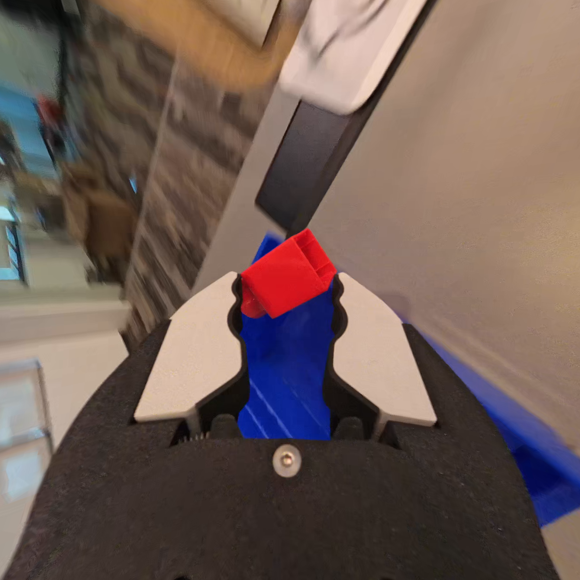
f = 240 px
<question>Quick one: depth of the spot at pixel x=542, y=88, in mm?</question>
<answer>~193 mm</answer>
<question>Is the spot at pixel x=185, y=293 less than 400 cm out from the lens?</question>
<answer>yes</answer>
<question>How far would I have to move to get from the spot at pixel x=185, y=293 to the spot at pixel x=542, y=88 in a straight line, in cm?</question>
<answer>~209.7 cm</answer>
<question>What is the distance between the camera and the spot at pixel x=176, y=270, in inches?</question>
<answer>~82.0 in</answer>
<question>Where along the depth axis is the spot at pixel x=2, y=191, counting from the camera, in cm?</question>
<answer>~398.2 cm</answer>
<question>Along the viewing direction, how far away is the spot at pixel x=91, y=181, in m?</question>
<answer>~3.553 m</answer>
